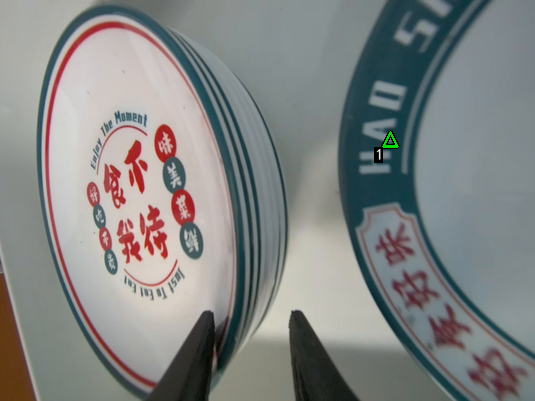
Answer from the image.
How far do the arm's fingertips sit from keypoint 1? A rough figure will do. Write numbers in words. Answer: nine centimetres
